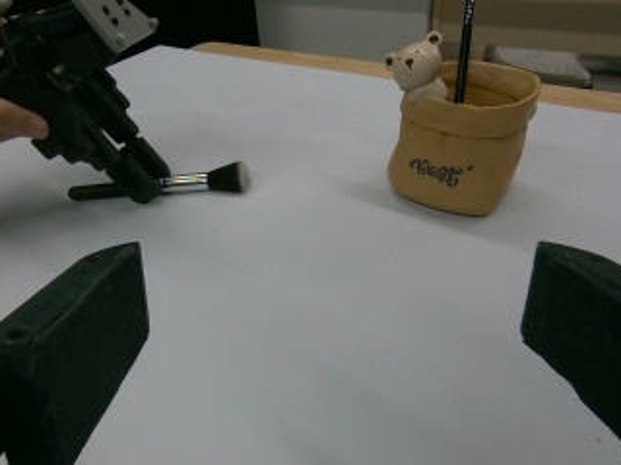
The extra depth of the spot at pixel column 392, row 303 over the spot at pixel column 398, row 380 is 3 cm.
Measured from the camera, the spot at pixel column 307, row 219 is 29 cm away.
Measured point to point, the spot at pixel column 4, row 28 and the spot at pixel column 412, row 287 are 28 cm apart.
